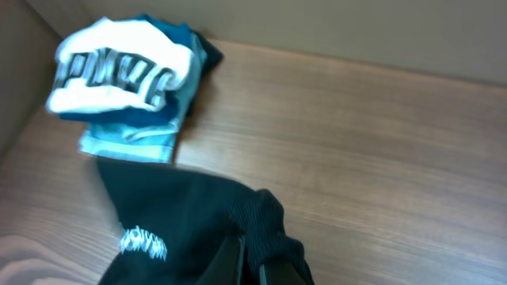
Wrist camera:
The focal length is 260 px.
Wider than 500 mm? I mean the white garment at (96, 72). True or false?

false

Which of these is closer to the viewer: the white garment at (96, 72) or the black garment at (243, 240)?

the black garment

